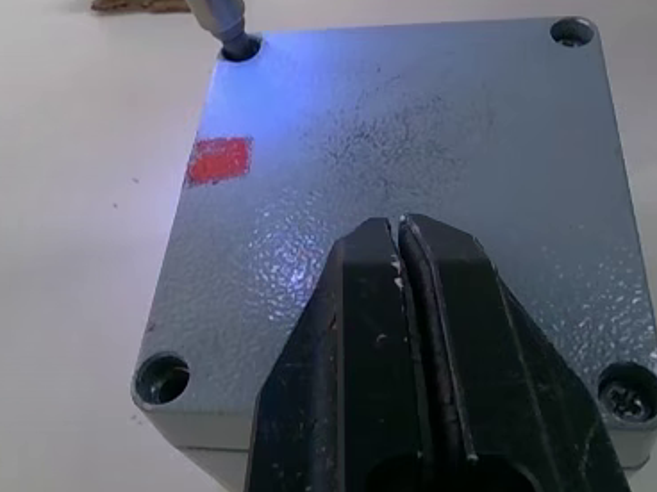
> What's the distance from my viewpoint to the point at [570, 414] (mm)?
64 millimeters.
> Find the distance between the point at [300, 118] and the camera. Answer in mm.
125 millimeters.
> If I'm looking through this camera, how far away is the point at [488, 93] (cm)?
Estimated at 12.3 centimeters.
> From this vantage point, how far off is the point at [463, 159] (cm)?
The depth is 11.5 centimeters.
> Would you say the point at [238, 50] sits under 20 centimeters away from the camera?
yep
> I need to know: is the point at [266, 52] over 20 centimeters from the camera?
nope
